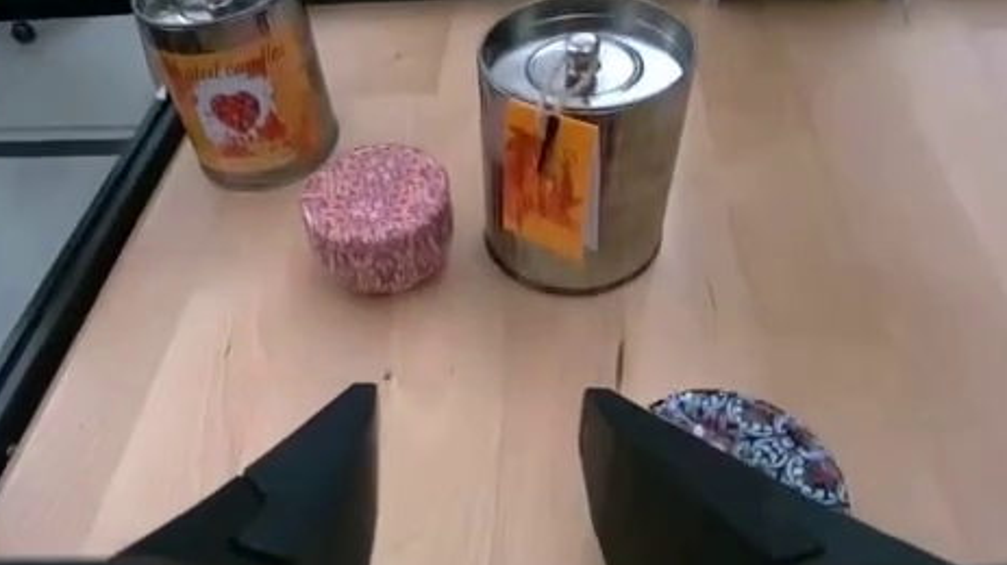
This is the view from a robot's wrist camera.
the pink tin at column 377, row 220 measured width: 2.3 in
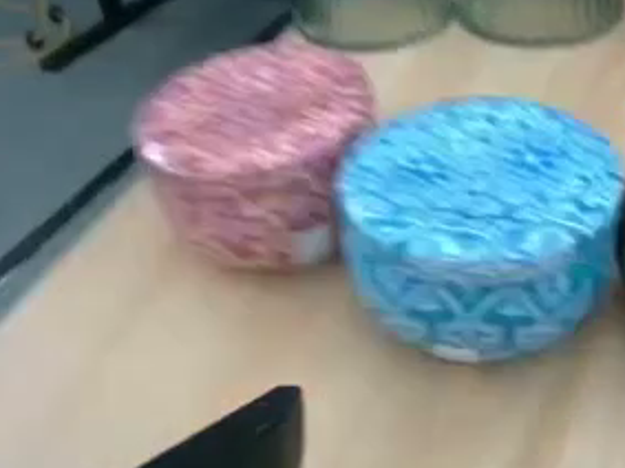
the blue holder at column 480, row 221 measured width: 2.3 in
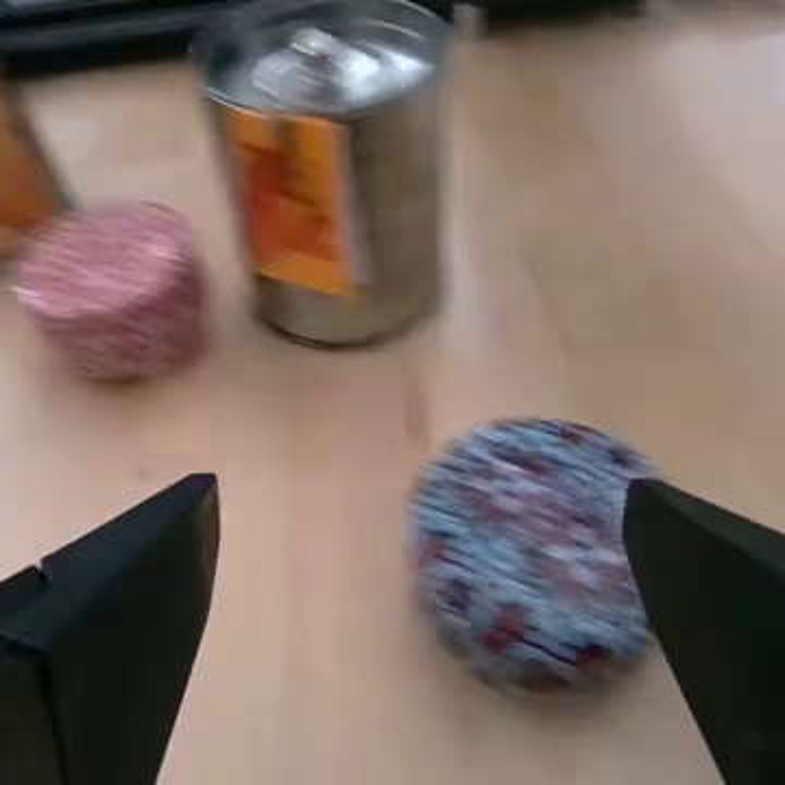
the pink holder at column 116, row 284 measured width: 2.3 in
